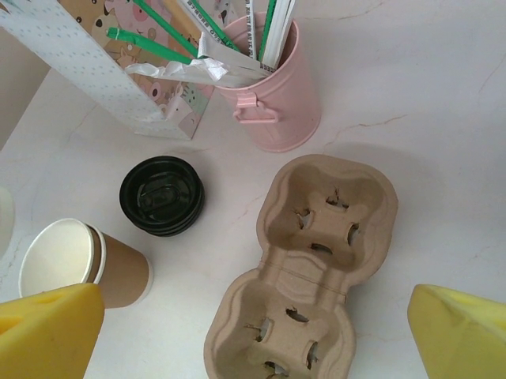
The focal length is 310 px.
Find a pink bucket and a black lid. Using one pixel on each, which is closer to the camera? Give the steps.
Pink bucket: at (278, 110), depth: about 29.6 cm
Black lid: at (162, 189), depth: about 37.1 cm
Depths: 29.6 < 37.1
Closer: pink bucket
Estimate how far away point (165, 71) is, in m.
0.21
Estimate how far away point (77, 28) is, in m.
0.27
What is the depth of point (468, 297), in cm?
8.3
